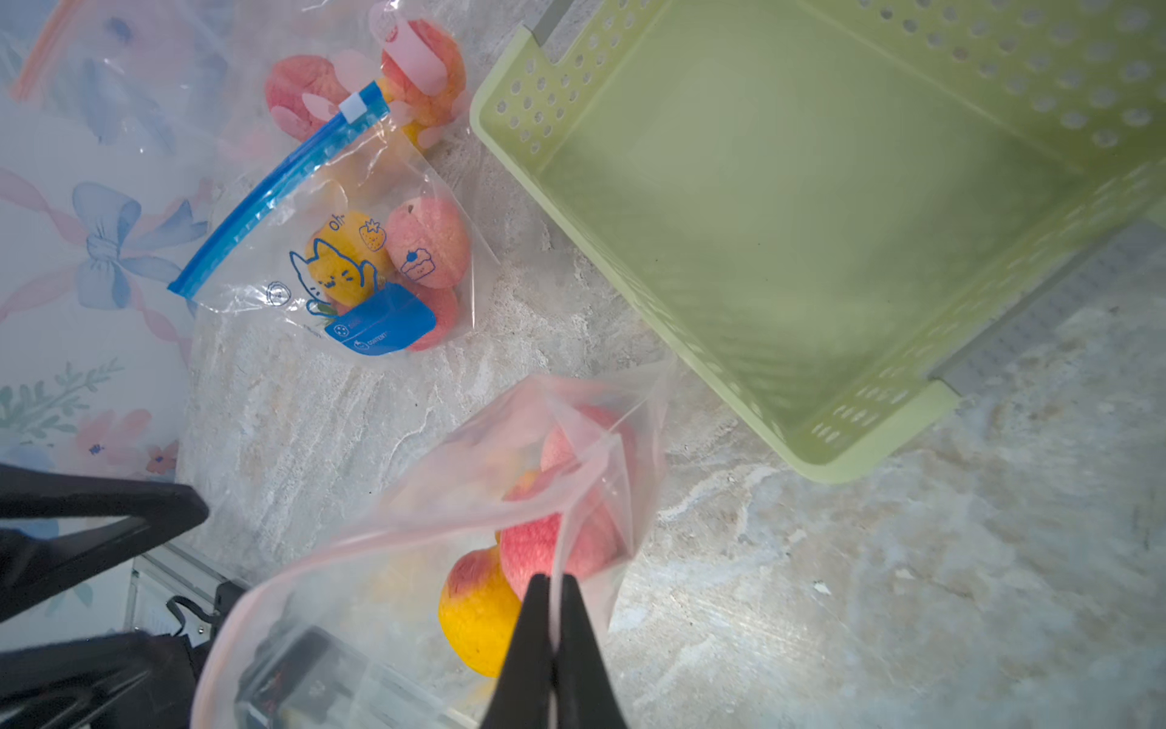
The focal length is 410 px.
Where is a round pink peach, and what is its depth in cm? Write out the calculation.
Position in the image: (427, 244)
Opposite edges: (385, 245), (468, 240)
Span in the image = sqrt((468 - 385)^2 + (245 - 240)^2) = 83 px
Real span: about 5.7 cm
Distance = focal length * real span / span in the image = 410 * 5.7 / 83 = 28.2 cm
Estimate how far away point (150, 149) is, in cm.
54.3
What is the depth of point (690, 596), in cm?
28.3
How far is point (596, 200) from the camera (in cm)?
32.7
